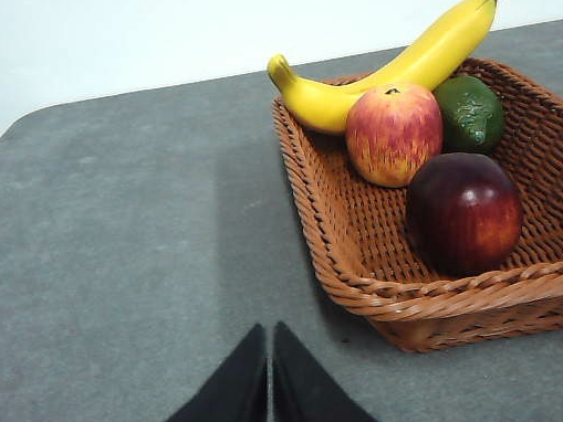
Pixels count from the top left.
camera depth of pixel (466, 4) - 16.3 in
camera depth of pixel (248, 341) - 4.3 in
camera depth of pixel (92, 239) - 15.4 in
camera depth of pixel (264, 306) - 11.9 in
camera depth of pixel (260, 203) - 16.0 in
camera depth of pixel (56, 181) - 19.2 in
